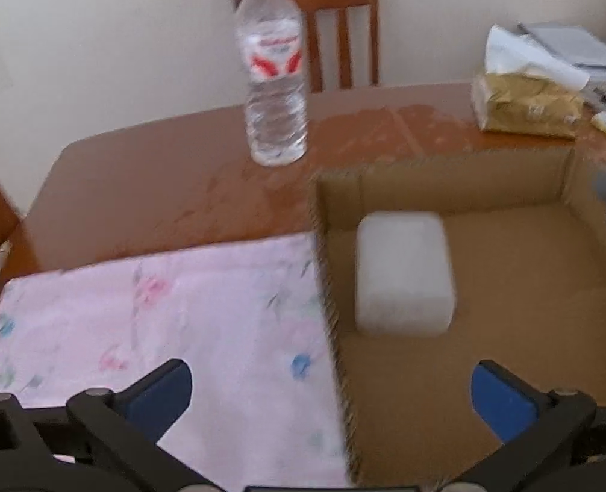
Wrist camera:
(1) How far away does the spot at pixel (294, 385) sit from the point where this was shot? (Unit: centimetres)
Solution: Approx. 29.2 centimetres
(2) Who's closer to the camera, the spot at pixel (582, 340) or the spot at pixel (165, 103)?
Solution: The spot at pixel (582, 340)
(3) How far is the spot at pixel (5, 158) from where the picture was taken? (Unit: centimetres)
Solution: Approx. 122.7 centimetres
